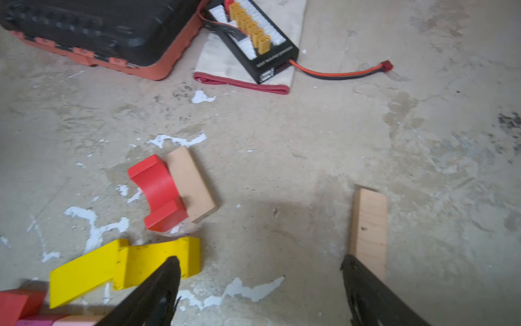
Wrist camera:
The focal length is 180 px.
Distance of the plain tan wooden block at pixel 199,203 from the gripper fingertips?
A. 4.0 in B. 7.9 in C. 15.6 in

A

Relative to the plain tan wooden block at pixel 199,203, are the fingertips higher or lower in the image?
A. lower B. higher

A

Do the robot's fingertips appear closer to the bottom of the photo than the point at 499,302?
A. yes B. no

B

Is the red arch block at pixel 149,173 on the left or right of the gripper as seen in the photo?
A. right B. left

B

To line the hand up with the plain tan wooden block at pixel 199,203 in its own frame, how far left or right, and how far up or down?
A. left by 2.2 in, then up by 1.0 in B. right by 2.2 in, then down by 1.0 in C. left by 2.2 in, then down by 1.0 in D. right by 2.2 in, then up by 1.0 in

C

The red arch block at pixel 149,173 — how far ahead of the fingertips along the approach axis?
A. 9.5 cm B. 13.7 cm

A

